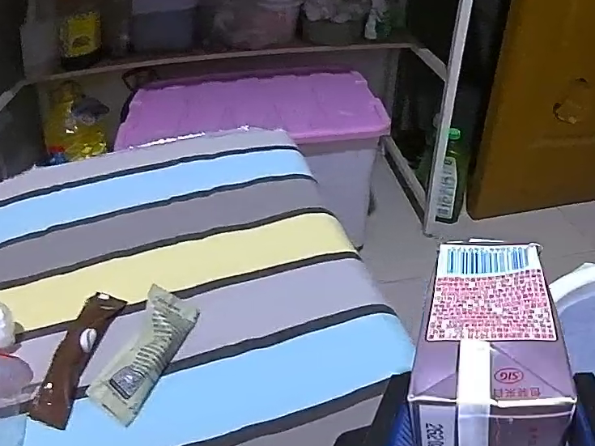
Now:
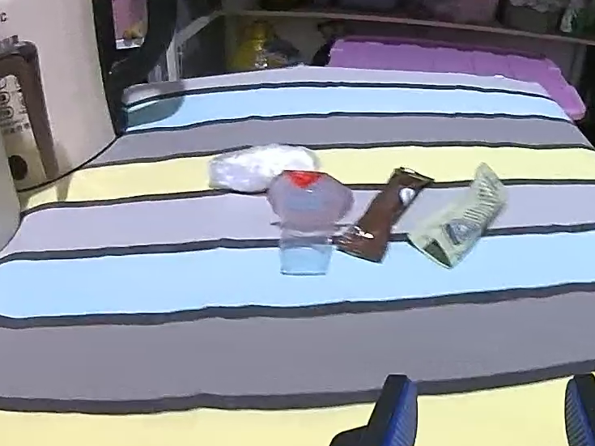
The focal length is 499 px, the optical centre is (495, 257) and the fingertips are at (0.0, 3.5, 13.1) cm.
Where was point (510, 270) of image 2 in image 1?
[191, 416]
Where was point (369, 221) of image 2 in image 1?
[54, 377]
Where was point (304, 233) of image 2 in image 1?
[6, 401]
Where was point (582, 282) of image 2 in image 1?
[264, 421]
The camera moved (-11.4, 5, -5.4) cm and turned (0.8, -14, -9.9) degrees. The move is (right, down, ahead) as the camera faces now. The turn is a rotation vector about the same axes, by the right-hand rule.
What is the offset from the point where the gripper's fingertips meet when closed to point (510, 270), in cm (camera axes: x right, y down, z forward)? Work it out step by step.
Match in image 1: (191, 416)
Lens distortion: too large to triangulate
Estimated depth ≈ 27.7 cm
Right of the camera = (x − centre x) × depth / focal length = (510 − 495) × 27.7 / 499 = 0.8 cm
Down from the camera = (y − centre y) × depth / focal length = (270 − 257) × 27.7 / 499 = 0.7 cm
Offset = (right, down, depth) − fingertips = (0.8, 0.7, 27.7) − (0.0, 3.5, 13.1) = (0.8, -2.8, 14.6) cm
Would the fingertips close on that exact spot? no
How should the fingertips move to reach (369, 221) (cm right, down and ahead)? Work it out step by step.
Match in image 1: (54, 377)
Lens distortion: too large to triangulate
Estimated depth ≈ 27.6 cm
Right of the camera ≈ -7.1 cm
Down from the camera ≈ -2.1 cm
Offset = (right, down, depth) − fingertips = (-7.1, -2.1, 27.6) − (0.0, 3.5, 13.1) = (-7.1, -5.6, 14.5) cm
Would the fingertips close on that exact spot? no
